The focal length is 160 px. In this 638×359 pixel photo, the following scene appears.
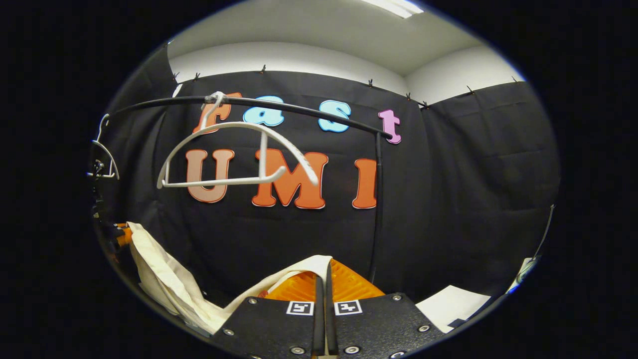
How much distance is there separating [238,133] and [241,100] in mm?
623

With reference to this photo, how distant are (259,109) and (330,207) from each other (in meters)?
0.771

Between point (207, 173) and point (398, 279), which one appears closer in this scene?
point (207, 173)

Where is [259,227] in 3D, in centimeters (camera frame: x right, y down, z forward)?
(-31.7, 26.3, 77.3)

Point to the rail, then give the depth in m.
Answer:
(299, 110), 0.312 m

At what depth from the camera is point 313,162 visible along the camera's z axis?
2.835 ft

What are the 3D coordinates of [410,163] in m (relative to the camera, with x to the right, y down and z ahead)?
(0.668, -0.163, 1.033)

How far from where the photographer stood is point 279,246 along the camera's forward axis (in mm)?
782

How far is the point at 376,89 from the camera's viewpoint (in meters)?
1.023

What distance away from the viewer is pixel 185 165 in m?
0.657

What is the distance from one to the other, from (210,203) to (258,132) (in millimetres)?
523

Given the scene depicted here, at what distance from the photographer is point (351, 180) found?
2.989 feet

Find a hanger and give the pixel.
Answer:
(104, 159)

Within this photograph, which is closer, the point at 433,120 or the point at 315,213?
the point at 315,213

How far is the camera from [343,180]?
0.899 m

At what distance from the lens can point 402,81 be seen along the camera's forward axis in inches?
67.63

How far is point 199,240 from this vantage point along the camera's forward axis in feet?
2.210

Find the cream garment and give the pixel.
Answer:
[164,279]

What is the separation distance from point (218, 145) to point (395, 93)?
56.66 inches

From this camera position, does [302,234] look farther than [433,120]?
No
